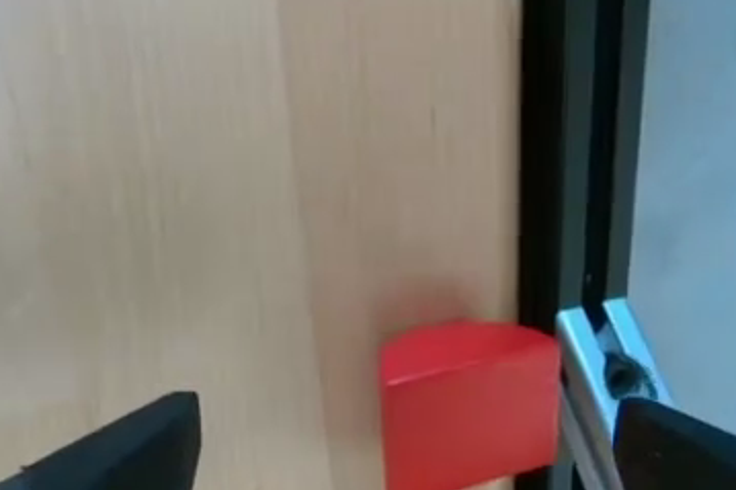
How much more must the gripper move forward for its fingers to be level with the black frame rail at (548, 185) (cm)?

approximately 5.0 centimeters

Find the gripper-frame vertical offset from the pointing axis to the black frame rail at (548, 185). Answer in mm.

33 millimeters up

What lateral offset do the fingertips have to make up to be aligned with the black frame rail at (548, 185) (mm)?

36 millimeters to the right

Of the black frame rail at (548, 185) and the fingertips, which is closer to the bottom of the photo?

the fingertips

